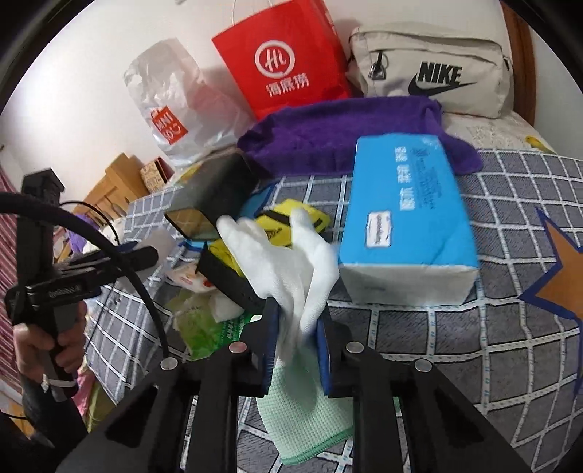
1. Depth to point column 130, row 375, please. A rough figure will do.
about 19 centimetres
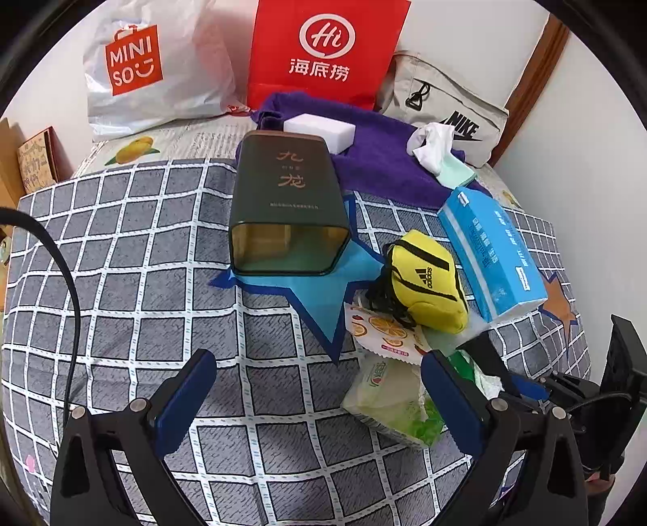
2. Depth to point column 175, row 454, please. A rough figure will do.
about 11 centimetres
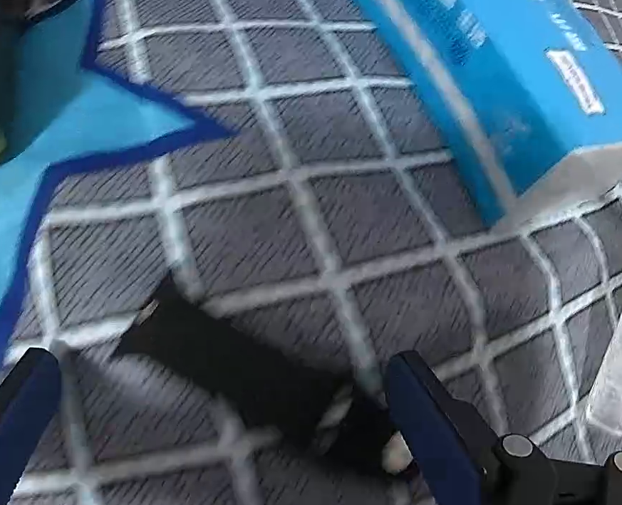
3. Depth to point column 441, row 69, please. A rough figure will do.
about 16 centimetres
